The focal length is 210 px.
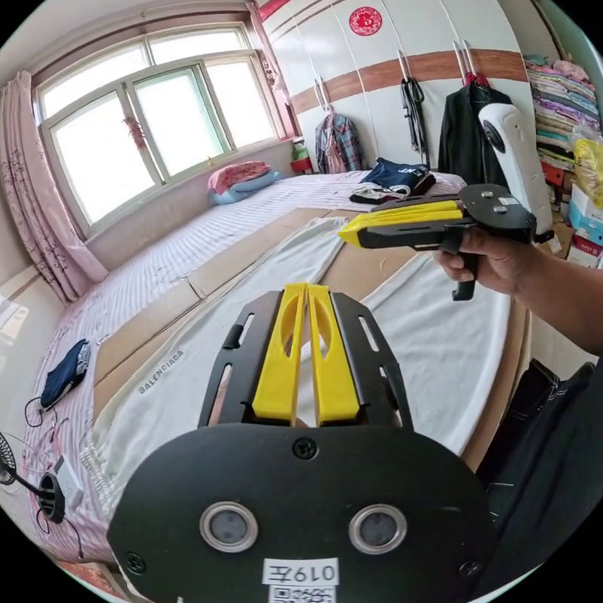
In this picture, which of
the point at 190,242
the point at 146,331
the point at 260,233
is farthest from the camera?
the point at 190,242

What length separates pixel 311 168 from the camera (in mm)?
2799

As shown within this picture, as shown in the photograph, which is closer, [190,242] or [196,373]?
[196,373]

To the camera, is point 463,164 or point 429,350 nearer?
point 429,350

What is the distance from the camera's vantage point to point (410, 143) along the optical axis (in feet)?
5.459

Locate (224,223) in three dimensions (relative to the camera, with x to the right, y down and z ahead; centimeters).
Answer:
(-62.0, -61.8, 155.6)

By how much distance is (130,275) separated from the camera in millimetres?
1484

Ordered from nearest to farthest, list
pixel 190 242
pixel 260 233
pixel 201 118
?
1. pixel 260 233
2. pixel 190 242
3. pixel 201 118

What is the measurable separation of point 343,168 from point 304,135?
3.051 feet

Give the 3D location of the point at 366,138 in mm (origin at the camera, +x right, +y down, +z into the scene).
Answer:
(781, -1890, 1958)

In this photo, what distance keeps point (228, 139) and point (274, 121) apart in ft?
3.039

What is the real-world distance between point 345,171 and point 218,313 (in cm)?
239.8

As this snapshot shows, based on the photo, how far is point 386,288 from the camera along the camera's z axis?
509 millimetres

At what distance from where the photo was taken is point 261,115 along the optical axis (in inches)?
101.01

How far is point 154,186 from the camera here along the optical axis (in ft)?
6.804

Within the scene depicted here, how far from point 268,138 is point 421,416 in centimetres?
388.7

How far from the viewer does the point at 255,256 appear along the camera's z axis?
0.868m

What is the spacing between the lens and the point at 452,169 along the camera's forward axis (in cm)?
141.5

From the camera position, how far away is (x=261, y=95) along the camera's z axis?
237.6 cm

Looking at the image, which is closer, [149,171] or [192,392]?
[192,392]

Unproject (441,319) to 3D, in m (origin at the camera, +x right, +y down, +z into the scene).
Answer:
(0.296, 0.042, 0.391)

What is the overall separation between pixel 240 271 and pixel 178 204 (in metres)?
2.202

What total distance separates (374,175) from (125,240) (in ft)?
8.838
